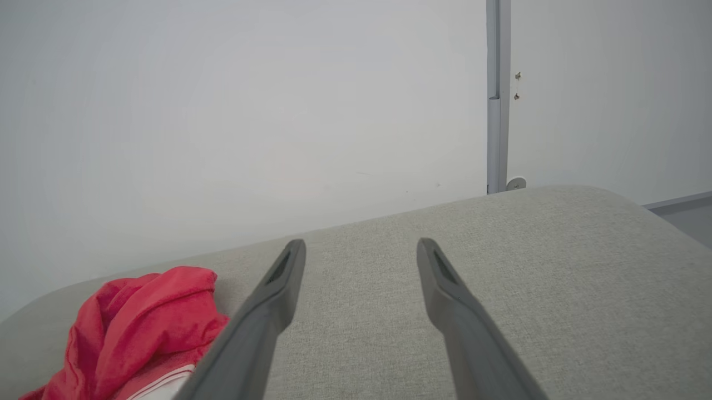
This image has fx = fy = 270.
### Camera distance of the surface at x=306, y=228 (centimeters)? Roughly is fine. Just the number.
60

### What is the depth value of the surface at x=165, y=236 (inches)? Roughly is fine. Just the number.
23

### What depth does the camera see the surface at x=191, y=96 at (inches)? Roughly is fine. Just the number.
18

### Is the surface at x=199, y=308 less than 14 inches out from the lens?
Yep

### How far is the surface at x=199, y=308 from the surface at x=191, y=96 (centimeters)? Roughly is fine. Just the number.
37

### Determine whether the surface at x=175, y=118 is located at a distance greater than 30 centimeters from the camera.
Yep

